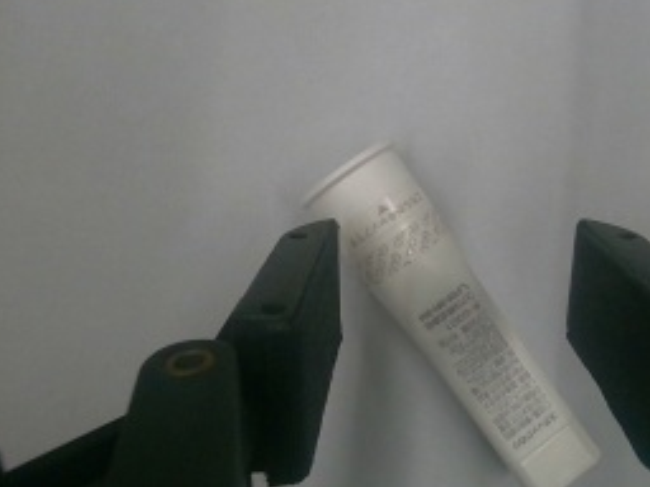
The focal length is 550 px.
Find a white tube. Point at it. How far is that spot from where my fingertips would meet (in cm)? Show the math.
Where the fingertips would meet: at (439, 260), depth ≈ 11.2 cm
White tube: at (448, 336), depth ≈ 12.2 cm
Forward = object depth − fingertip depth = 12.2 − 11.2 = 1.0 cm
Right of the fingertips ≈ 0.3 cm
Down from the fingertips ≈ 1.7 cm
Total distance = √(forward² + right² + down²) = √(1.0² + 0.3² + 1.7²) = 2.0 cm
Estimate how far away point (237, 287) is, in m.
0.140
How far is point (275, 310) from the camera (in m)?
0.071
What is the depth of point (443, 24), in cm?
14.8
